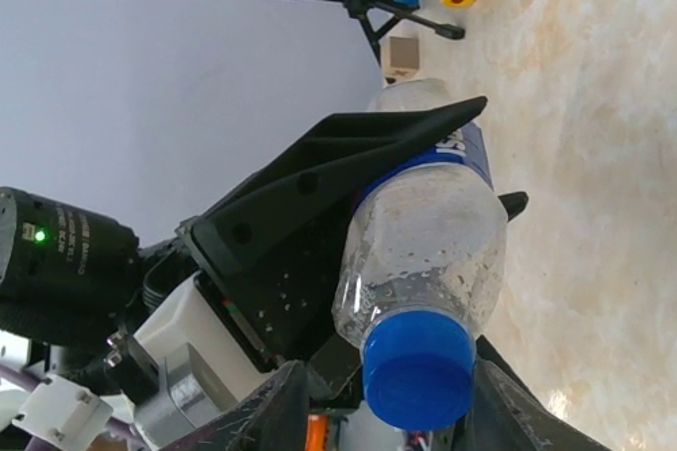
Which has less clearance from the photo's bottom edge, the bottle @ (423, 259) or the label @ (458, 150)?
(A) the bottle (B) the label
A

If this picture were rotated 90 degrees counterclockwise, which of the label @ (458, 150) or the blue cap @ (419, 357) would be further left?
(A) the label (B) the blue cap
A

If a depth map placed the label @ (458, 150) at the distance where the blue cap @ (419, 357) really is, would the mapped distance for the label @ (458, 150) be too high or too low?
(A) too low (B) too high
A

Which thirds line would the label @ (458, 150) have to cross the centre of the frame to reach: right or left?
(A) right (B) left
B

